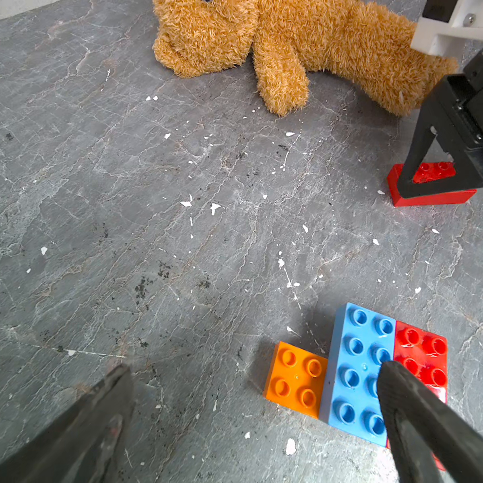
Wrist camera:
Looking at this frame, should the TCP go left to align with the long blue brick seen at column 353, row 368? (yes/no)
no
Which way, and how far, should the hand shift sideways to be centered on the orange square brick seen at column 295, row 380? In meters, please. Digits only. Use signs: + is right.
0.023
How far forward is the long blue brick seen at column 353, row 368, measured from the fingertips along where the gripper points? In meters, please. Digits only.
0.042
How far away along the pointing direction is the orange square brick seen at column 295, row 380 from the gripper fingertips? In meters, please. Digits only.
0.047
